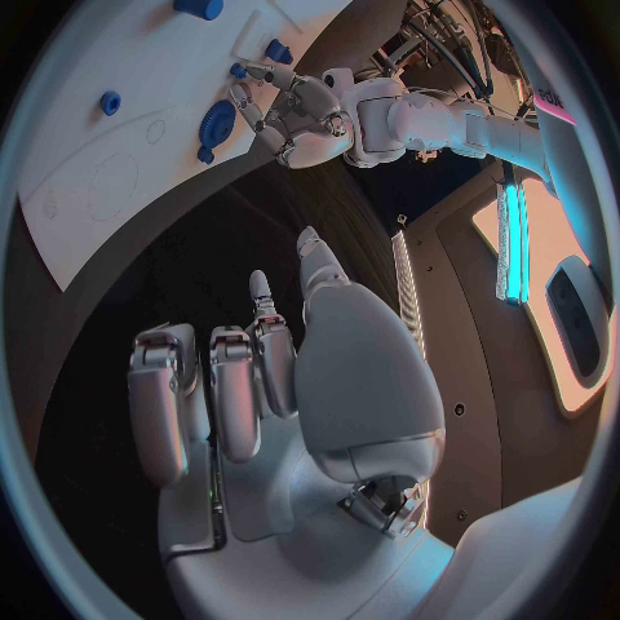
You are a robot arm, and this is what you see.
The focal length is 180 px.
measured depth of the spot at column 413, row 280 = 213.9 centimetres
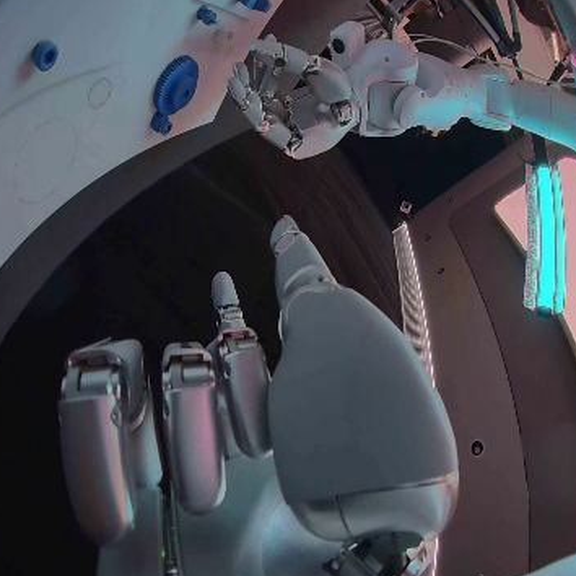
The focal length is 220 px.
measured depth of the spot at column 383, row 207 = 284.6 centimetres
